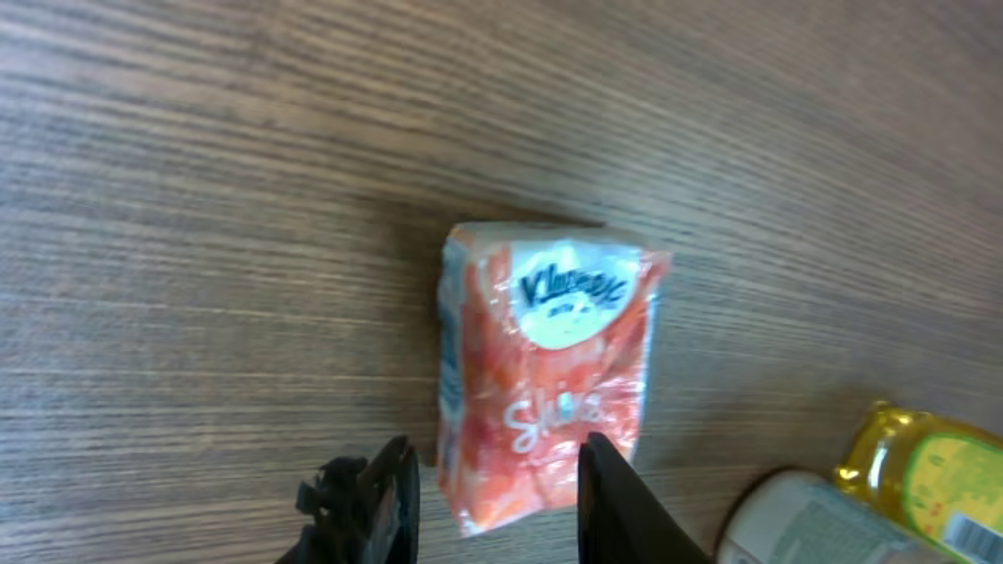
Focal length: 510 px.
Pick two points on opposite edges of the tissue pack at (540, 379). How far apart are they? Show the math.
Physical span ≈ 5.3 cm
Edge pixels: (441, 379), (646, 379)
Apparent span = 646 − 441 = 205 px
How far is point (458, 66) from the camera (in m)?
0.119
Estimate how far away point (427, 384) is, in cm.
13.7
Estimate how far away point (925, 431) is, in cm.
23.1
